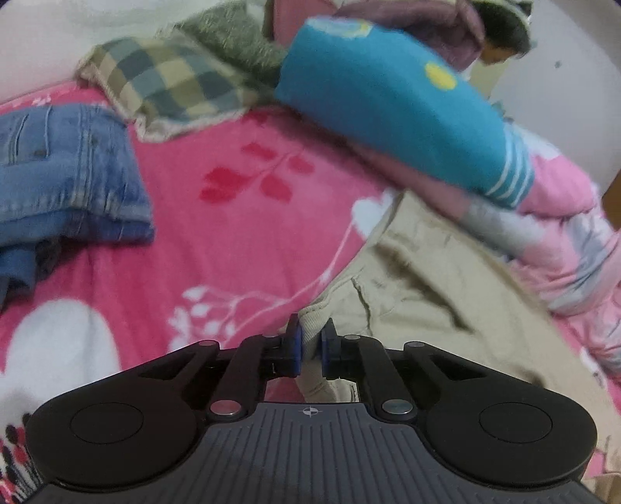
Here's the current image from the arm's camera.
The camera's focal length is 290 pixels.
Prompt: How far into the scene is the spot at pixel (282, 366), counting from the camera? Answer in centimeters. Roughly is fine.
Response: It's 9 centimeters away.

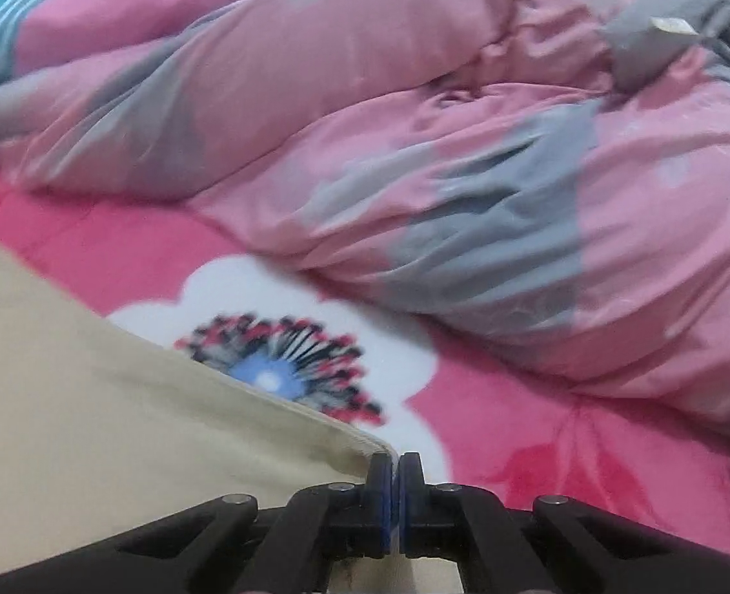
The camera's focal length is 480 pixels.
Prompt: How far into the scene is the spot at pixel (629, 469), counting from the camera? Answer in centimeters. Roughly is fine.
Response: It's 28 centimeters away.

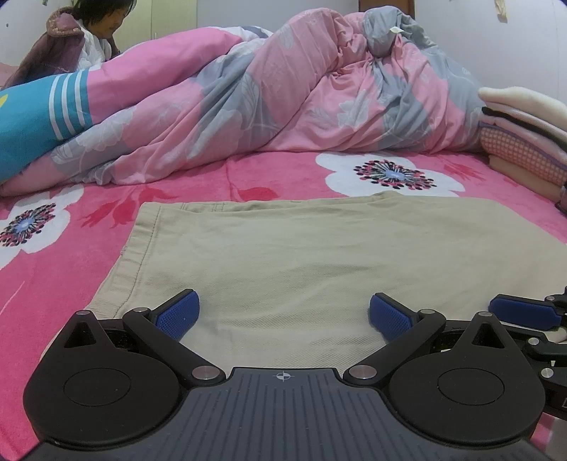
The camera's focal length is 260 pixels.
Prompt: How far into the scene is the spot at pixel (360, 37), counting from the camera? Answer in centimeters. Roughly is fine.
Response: It's 52 centimeters away.

